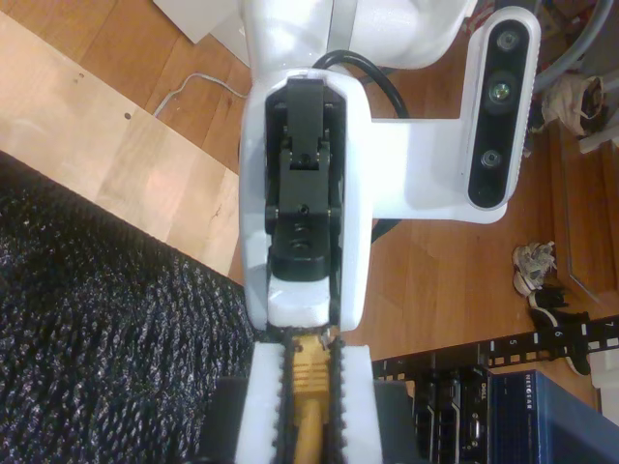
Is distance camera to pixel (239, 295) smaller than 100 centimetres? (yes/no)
Yes.
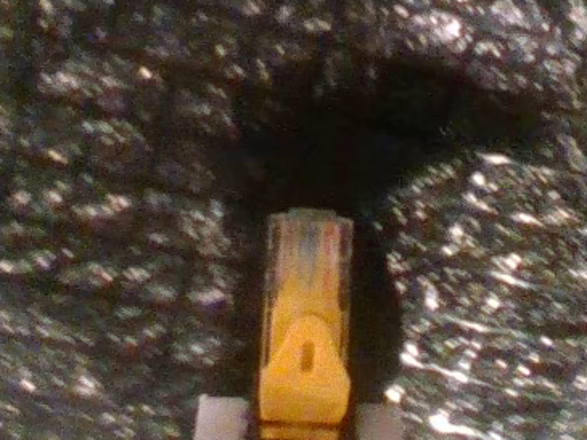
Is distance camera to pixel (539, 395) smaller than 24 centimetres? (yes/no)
Yes.
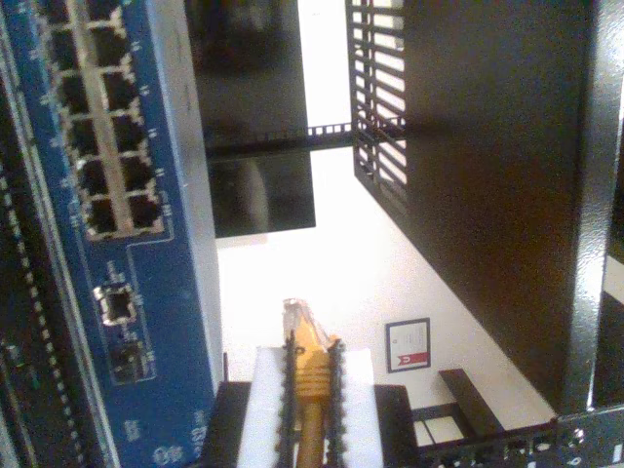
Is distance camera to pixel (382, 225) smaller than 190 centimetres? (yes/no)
No.
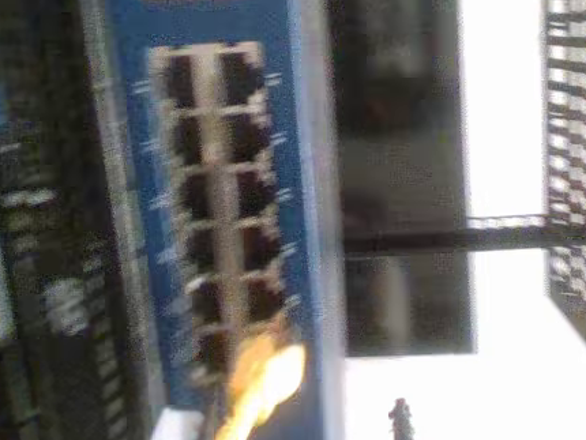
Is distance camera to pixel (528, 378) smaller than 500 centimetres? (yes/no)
Yes.
